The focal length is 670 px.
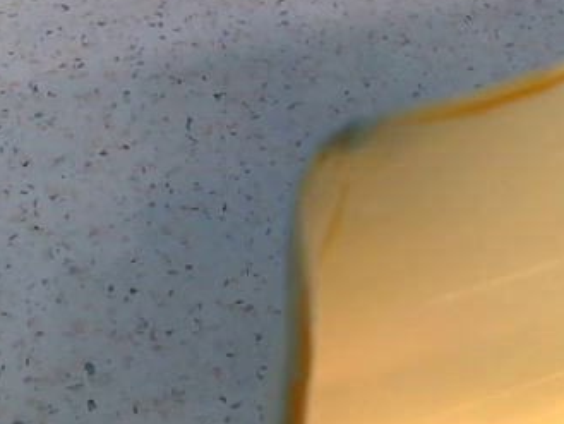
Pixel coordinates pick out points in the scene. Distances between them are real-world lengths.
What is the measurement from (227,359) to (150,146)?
9.0cm

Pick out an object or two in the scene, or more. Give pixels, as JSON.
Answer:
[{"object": "paper box", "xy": [527, 263]}]

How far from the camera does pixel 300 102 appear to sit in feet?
0.901

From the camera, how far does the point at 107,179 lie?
246mm

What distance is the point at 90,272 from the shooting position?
225 mm

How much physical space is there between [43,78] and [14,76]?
11mm

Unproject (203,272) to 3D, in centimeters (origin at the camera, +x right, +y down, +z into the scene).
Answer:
(-2.7, 2.1, 23.0)

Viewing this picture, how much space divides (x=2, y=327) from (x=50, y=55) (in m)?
0.119

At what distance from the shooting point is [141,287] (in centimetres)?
22.4

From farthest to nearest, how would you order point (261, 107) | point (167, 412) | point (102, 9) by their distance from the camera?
point (102, 9) > point (261, 107) > point (167, 412)

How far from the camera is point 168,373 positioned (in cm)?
20.9

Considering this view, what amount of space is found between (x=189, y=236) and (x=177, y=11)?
113 mm

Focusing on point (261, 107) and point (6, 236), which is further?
point (261, 107)

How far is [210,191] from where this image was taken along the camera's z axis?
0.812 feet

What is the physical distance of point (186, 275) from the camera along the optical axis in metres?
0.228

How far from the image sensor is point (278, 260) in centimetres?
23.5

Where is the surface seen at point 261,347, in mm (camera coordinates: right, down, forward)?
(-7, 45, 217)

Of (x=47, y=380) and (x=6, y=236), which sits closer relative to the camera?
(x=47, y=380)
